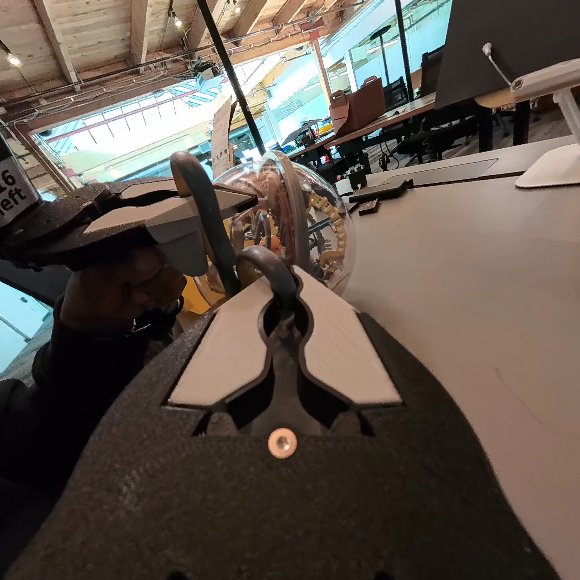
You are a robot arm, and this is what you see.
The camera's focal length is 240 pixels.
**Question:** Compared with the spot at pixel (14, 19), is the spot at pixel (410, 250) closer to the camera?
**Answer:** Yes

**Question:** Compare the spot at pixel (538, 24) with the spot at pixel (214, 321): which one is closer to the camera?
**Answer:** spot at pixel (214, 321)

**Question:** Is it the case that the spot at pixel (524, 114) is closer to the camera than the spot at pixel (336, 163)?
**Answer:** Yes

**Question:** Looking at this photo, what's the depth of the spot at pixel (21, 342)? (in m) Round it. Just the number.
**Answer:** 3.9

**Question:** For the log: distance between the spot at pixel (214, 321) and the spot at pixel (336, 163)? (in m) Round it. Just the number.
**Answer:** 3.4

